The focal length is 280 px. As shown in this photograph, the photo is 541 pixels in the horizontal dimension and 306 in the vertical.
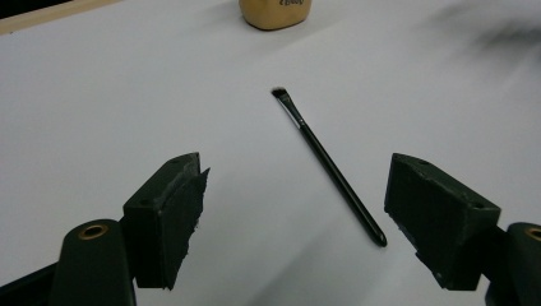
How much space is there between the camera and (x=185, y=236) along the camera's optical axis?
0.080 meters

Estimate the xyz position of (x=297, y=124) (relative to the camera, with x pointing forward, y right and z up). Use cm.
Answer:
(22.6, 2.2, 2.4)

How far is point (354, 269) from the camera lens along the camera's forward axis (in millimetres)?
158

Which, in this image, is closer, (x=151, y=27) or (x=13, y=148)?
(x=13, y=148)

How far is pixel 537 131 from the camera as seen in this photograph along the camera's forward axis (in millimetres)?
233

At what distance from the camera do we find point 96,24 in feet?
1.033

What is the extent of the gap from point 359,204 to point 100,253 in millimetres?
154

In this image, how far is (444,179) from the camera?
0.081 meters

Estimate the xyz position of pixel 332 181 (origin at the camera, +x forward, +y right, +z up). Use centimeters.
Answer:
(19.5, 4.3, -2.0)

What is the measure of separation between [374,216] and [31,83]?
311 millimetres

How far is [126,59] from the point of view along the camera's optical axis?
276 mm

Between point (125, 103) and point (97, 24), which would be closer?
point (125, 103)

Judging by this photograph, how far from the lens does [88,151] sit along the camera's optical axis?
0.205 metres

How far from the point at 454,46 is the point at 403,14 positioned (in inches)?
3.25

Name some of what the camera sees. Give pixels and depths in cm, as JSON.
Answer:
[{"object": "brush", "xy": [328, 167], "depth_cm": 19.9}]

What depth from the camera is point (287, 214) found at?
0.584ft

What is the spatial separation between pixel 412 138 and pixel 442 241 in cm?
16.6

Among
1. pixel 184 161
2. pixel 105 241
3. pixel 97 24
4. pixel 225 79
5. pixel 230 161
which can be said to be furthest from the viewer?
pixel 97 24
